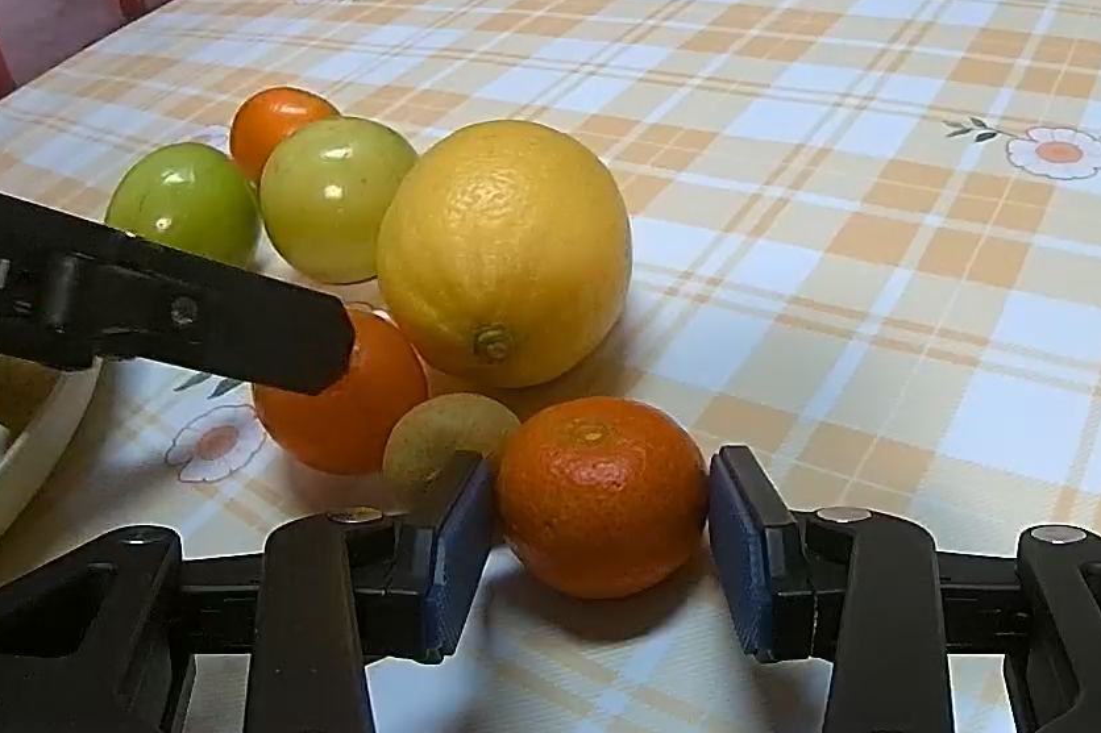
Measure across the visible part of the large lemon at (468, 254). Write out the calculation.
True size ≈ 5.3 cm
Endpoints: (377, 254), (630, 254)
Size in the image = 630 − 377 = 253 px
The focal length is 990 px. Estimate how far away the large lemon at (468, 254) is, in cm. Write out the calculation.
Depth = focal length × true size ÷ size in the image = 990 × 5.3 ÷ 253 = 20.7 cm
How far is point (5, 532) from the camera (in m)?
0.20
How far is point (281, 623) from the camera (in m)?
0.07
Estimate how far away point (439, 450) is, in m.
0.16
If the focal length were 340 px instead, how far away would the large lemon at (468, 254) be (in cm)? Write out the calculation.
Depth = focal length × true size ÷ size in the image = 340 × 5.3 ÷ 253 = 7.1 cm
